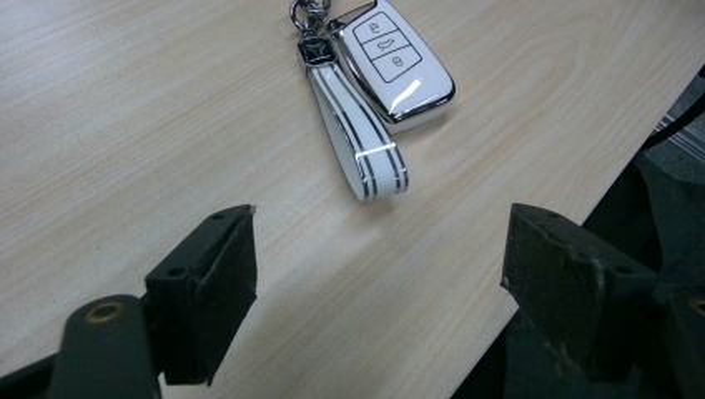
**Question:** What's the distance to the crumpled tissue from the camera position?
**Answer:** I don't see a crumpled tissue.

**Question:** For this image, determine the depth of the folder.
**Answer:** This photo doesn't show any folder.

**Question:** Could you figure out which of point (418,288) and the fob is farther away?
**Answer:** The fob

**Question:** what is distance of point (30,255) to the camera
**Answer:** 12.0 centimetres

